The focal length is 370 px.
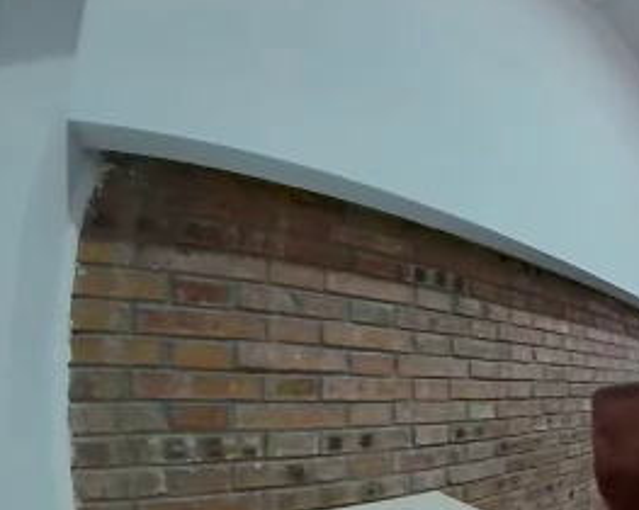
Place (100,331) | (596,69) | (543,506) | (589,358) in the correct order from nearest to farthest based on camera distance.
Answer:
1. (100,331)
2. (543,506)
3. (589,358)
4. (596,69)

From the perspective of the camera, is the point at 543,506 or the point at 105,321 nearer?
the point at 105,321

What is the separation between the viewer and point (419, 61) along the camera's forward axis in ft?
3.027

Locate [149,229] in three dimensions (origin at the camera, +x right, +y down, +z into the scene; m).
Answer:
(-0.328, -0.058, 0.736)

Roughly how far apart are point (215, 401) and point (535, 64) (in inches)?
58.24

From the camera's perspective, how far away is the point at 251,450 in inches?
26.56

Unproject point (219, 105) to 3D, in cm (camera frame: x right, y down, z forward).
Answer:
(-18.0, -26.7, 68.7)

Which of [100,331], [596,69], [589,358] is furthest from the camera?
[596,69]

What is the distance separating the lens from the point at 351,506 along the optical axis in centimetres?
70.1

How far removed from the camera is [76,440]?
58.0 centimetres

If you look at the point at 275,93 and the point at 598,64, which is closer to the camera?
the point at 275,93

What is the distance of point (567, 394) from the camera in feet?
3.517

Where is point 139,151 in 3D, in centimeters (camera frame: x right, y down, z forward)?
(-32.9, -19.7, 69.9)

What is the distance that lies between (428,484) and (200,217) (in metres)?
0.823

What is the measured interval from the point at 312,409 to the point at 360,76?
73.2cm

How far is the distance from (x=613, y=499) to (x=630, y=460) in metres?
0.029

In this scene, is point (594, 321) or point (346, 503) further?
point (594, 321)

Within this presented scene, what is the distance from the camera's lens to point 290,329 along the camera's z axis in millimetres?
777

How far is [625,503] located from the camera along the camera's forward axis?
0.435ft

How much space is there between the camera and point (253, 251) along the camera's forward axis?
797 mm

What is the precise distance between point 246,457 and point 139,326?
322mm

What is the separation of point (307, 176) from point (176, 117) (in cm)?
25.6

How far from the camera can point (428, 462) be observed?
800 mm
